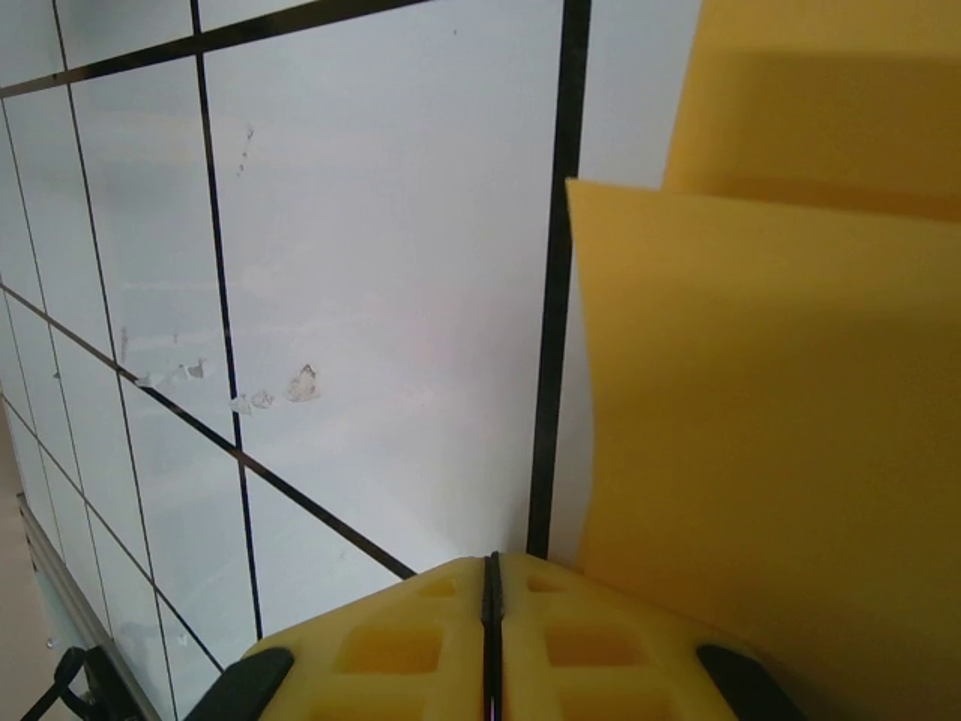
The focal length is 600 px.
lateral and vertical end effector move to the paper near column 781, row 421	Right: 3.0 centimeters, up: 4.0 centimeters.
